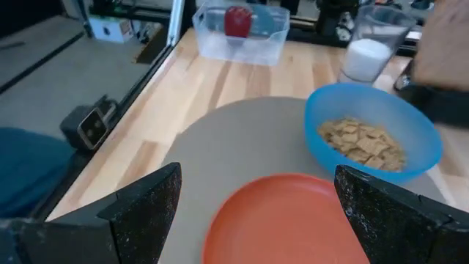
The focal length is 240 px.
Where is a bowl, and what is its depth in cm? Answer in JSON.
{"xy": [374, 139], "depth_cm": 33.5}
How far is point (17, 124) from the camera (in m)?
1.545
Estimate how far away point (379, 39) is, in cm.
37.9
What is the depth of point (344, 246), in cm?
25.1
